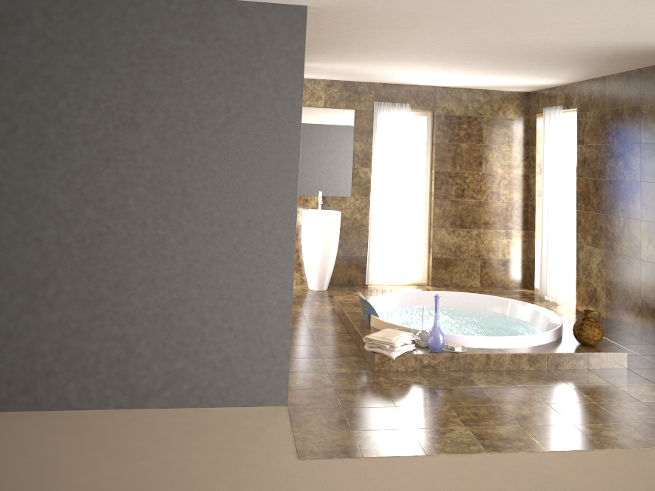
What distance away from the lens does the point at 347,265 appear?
8.20 m

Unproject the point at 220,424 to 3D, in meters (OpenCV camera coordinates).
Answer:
(-0.60, 0.97, 4.04)

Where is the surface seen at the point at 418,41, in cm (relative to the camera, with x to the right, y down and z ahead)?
(74, -163, 510)

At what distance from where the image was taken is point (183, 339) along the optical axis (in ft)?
13.8

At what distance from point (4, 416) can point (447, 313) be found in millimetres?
3941

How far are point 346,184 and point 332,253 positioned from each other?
2.91 feet

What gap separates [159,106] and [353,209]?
438 centimetres

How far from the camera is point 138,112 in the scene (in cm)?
397

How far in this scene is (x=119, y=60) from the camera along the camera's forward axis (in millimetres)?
3912

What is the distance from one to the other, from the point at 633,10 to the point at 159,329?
3.47m

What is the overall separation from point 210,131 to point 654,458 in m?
3.08

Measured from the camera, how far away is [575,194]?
808 centimetres

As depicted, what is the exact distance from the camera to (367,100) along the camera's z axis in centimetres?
797

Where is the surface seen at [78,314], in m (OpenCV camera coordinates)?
(-1.46, 0.39, 4.09)

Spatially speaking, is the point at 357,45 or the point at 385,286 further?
the point at 385,286

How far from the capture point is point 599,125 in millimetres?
6667

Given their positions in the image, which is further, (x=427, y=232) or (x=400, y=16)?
(x=427, y=232)

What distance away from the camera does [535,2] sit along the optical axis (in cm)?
366

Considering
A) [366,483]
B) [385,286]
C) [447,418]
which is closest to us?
[366,483]

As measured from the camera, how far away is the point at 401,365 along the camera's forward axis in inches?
199

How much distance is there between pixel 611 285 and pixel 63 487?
207 inches

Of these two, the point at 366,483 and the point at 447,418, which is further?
the point at 447,418

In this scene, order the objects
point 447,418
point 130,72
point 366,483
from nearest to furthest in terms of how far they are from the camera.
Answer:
1. point 366,483
2. point 130,72
3. point 447,418
